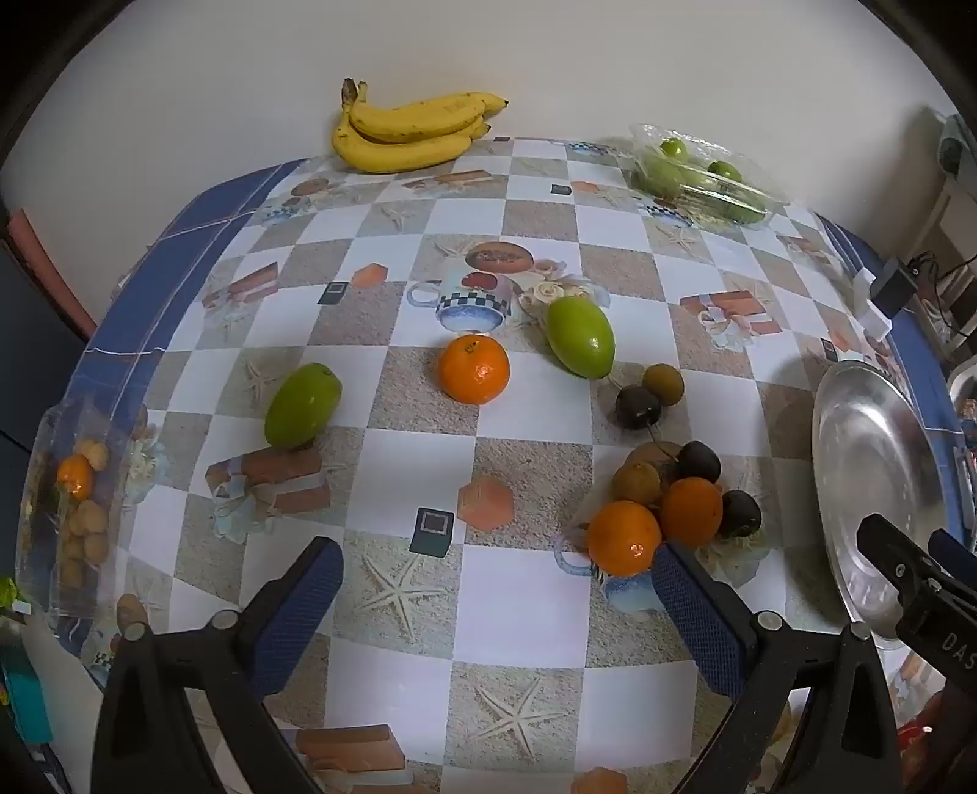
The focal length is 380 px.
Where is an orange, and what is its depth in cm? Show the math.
Position in the image: (473, 365)
Edge pixels: (437, 369), (509, 369)
Span in pixels = 509 - 437 = 72 px
Physical span ≈ 3.9 cm
Depth = focal length × physical span / span in pixels = 380 × 3.9 / 72 = 20.6 cm
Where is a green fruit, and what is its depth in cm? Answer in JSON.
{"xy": [306, 398], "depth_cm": 18.9}
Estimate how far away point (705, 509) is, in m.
0.162
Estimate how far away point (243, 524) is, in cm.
18.6
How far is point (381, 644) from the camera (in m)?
0.162
